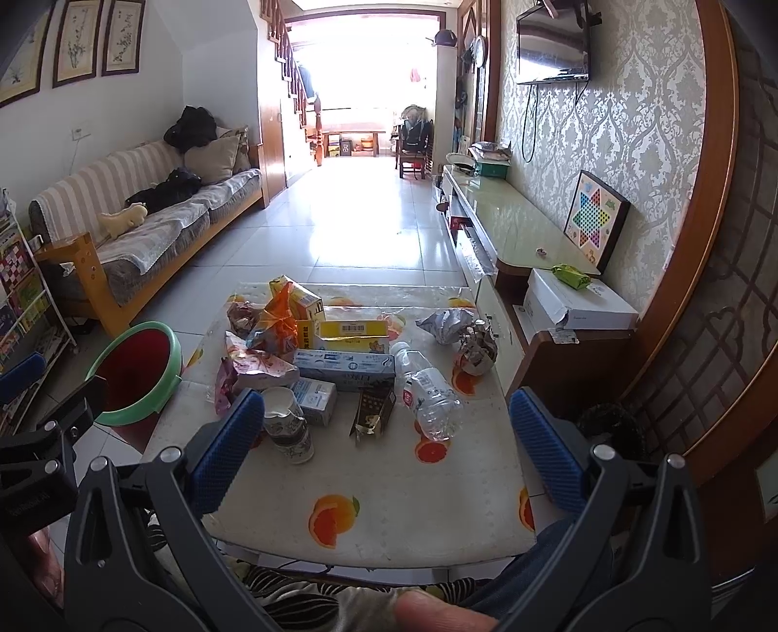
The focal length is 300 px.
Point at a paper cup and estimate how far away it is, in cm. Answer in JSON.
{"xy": [287, 426], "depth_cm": 30.7}
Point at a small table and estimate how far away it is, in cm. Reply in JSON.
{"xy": [389, 496], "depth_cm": 30.2}
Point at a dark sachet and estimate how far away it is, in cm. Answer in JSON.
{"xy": [372, 413], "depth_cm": 38.3}
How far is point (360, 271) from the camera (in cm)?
157.7
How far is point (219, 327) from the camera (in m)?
0.53
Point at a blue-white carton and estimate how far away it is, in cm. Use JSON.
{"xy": [345, 365], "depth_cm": 41.0}
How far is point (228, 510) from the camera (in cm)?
26.1
